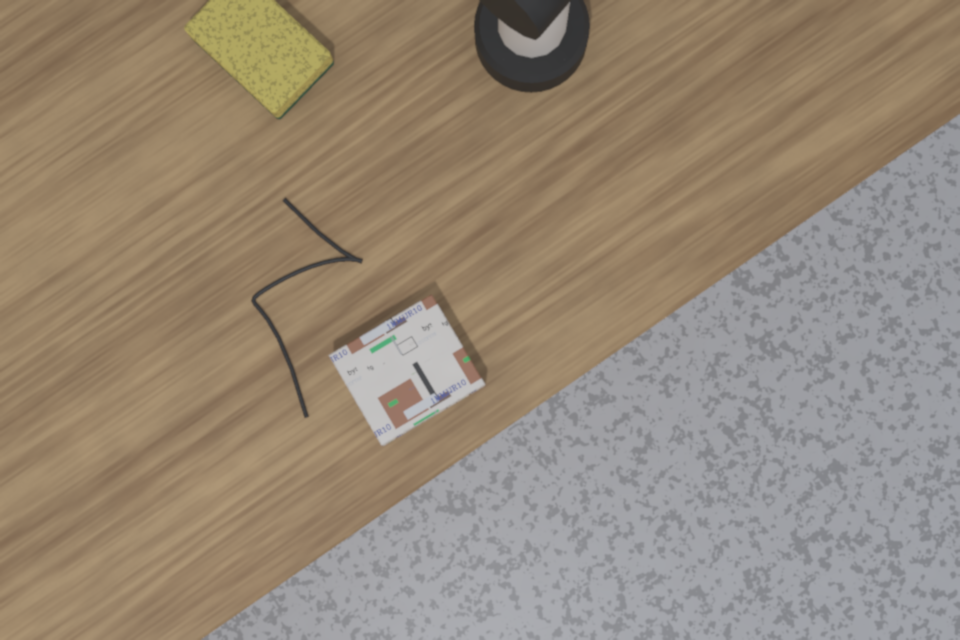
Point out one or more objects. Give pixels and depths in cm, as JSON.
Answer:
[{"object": "box", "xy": [407, 370], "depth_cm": 92.4}]

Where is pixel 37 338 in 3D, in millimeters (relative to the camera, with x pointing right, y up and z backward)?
(-318, -13, -959)

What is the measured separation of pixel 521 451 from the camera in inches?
66.25

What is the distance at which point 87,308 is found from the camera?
3.150 feet

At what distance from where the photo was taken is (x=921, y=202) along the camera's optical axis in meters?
1.70

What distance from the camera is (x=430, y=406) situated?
3.022 feet

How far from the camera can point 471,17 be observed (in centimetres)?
97.4

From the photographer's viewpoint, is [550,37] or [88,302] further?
[88,302]

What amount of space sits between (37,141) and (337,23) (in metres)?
0.23

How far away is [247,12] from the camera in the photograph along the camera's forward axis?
3.122 ft

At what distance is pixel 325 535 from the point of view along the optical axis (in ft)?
3.09

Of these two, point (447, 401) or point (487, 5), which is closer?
point (487, 5)

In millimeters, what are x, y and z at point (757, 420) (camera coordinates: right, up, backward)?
(350, -127, -1681)

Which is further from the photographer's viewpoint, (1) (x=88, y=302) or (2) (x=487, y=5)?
(1) (x=88, y=302)

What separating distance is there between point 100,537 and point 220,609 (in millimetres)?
100

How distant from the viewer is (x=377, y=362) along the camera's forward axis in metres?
0.93

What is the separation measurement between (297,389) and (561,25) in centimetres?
31.3

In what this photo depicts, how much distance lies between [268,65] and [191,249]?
5.63 inches
